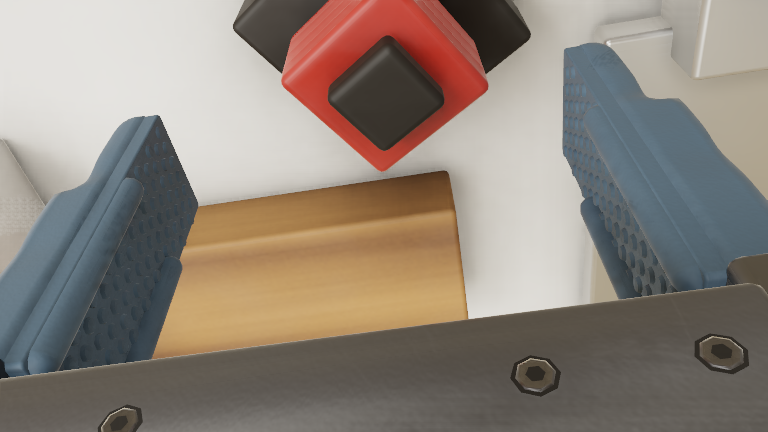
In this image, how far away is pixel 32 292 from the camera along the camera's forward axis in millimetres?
100

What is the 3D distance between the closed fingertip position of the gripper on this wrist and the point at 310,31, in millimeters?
28

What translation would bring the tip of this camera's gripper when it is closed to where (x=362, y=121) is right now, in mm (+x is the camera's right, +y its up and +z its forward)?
(-1, 1, -11)

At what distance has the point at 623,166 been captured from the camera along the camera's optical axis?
0.337ft

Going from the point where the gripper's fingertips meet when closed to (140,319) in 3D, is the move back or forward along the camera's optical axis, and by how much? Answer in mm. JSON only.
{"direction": "back", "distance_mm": 28}

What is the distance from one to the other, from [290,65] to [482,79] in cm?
4.5

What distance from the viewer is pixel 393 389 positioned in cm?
6.3

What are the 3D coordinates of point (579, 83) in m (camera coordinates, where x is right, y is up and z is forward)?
(0.041, 0.028, 0.130)

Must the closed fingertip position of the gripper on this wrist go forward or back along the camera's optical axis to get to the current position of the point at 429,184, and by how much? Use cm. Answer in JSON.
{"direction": "forward", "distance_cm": 6.6}

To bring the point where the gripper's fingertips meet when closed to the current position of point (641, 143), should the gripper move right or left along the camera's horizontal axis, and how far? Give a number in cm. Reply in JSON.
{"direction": "right", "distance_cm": 4.8}

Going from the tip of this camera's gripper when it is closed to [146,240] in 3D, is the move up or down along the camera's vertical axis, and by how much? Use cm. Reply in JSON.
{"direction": "down", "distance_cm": 2.6}

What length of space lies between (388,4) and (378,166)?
0.136 feet

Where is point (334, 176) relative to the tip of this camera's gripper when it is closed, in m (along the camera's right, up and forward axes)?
(-0.014, -0.006, 0.074)

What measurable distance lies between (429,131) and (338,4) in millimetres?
37

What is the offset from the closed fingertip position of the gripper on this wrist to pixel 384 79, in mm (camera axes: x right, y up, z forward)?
(4, 9, -17)

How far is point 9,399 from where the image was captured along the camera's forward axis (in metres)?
0.07

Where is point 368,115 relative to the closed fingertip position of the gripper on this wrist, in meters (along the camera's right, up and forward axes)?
(0.001, 0.002, -0.012)

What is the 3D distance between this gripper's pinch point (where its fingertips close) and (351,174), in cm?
7.4

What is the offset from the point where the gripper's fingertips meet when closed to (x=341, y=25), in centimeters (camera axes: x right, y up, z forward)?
(-0.5, 2.1, -1.6)

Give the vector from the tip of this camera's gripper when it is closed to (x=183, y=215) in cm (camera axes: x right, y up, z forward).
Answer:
(-4.5, -2.1, 0.1)
